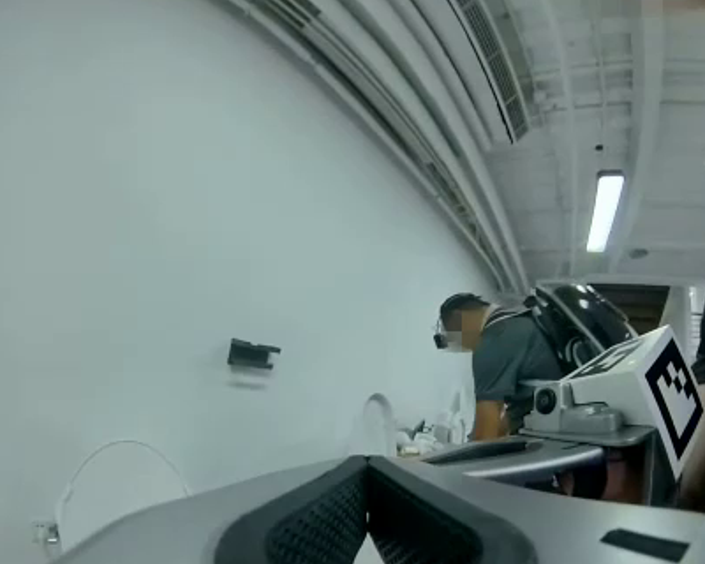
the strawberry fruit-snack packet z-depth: strawberry fruit-snack packet not found
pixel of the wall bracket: (252,353)
